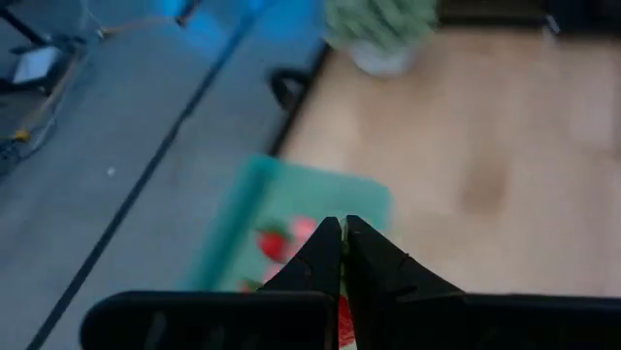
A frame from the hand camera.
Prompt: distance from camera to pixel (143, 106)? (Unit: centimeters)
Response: Around 202 cm.

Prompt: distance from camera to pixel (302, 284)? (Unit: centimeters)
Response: Around 6 cm.

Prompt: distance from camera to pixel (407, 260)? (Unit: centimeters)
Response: Around 7 cm.

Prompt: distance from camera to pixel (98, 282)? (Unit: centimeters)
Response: Around 146 cm.

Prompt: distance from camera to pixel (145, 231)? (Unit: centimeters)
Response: Around 153 cm.

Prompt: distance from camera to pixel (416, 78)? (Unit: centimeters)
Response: Around 45 cm.

